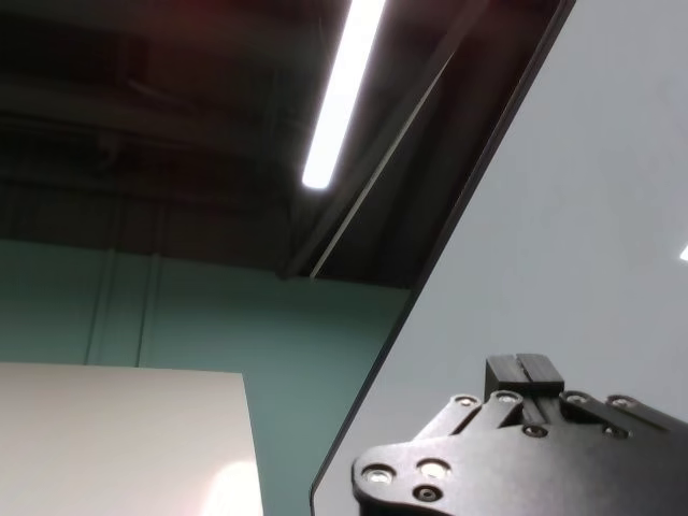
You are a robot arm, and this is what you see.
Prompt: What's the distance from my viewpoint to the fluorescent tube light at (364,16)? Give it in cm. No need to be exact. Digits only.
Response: 174

